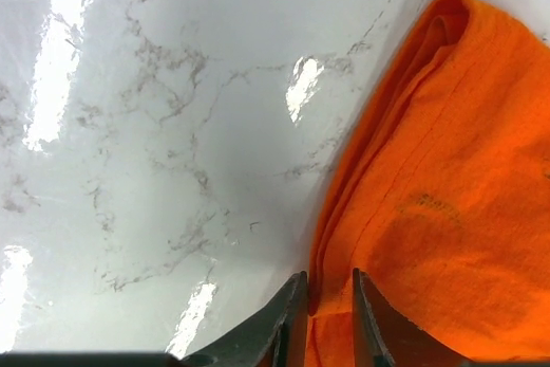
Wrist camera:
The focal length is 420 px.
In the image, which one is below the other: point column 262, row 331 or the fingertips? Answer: point column 262, row 331
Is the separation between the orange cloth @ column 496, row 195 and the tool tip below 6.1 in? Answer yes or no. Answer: yes
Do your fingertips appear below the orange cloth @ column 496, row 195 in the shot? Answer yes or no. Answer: yes
